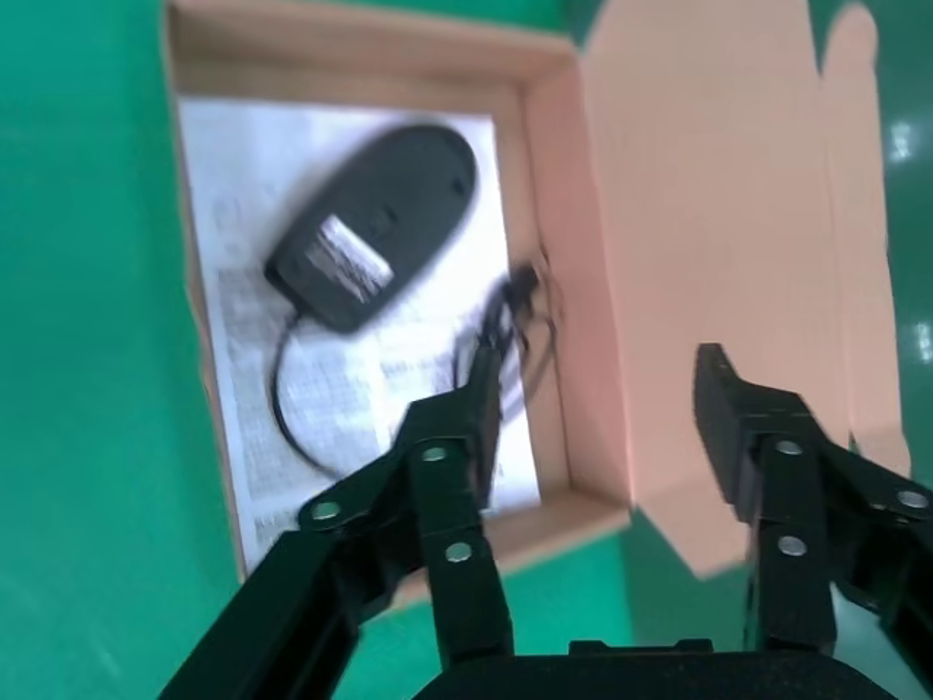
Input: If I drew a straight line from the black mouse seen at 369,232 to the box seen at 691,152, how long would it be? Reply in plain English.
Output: Roughly 17.3 cm in a straight line.
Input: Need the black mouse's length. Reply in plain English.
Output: Maybe 11.7 cm.
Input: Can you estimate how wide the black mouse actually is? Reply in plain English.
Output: 5.7 cm, roughly.
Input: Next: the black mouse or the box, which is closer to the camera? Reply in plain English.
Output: the black mouse
